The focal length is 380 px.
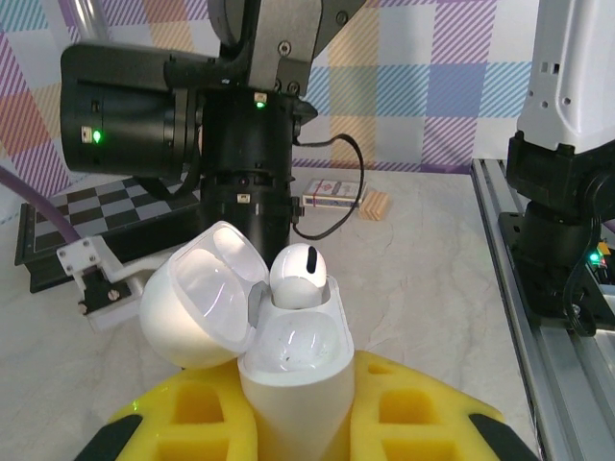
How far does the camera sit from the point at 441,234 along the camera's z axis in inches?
18.91

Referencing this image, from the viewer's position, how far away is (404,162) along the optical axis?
2.381ft

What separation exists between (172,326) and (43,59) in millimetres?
821

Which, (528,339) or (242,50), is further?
(528,339)

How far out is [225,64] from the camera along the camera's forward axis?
0.633 ft

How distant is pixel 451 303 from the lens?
14.65 inches

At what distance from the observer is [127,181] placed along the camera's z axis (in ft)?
1.934

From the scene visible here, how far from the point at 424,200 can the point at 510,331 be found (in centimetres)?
25.9

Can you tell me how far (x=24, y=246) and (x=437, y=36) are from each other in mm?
661

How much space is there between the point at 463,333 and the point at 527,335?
5.5 centimetres

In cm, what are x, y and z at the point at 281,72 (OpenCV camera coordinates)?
(-1.1, -8.1, 19.1)

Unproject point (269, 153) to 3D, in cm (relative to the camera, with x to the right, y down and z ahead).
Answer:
(-1.9, -4.5, 21.7)

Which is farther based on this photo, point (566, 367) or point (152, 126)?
point (566, 367)

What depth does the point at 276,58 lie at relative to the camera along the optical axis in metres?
0.186

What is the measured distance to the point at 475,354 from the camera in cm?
31.9

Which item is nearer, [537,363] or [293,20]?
[293,20]

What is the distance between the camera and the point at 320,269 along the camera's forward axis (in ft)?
0.321

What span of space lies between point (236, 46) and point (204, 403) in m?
0.184

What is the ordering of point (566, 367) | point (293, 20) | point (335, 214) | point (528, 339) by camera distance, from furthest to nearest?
1. point (335, 214)
2. point (528, 339)
3. point (566, 367)
4. point (293, 20)

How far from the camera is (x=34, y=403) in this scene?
30.4cm

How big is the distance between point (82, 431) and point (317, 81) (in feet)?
2.050

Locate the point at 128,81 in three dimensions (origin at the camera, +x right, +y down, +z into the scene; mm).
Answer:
(-86, -75, 185)

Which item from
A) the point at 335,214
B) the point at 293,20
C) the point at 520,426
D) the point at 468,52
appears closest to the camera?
the point at 293,20
